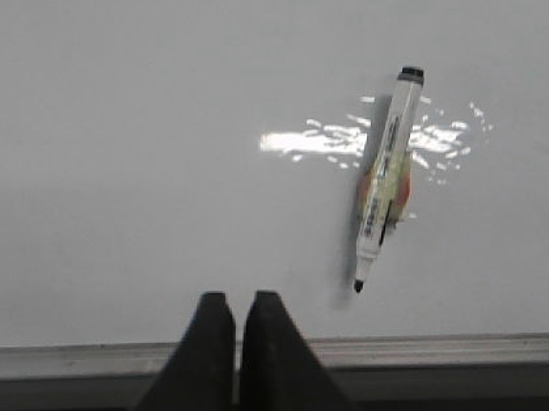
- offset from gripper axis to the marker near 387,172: 9 cm to the right, 7 cm down.
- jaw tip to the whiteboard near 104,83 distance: 30 cm.
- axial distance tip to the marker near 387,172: 25 cm.
